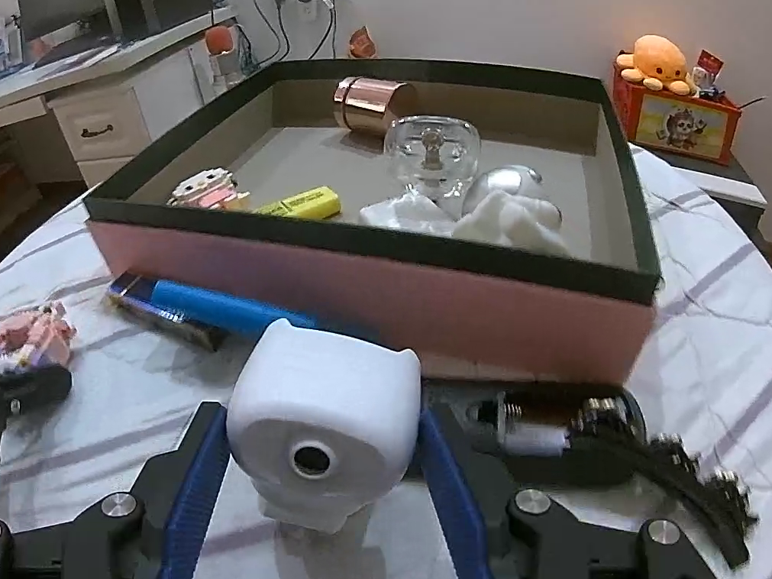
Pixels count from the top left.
true distance the copper tin at (373, 102) to the bulb at (553, 435): 25.3 cm
grip width for the copper tin: 5.8 cm
nearer item, the copper tin vs the blue tube: the blue tube
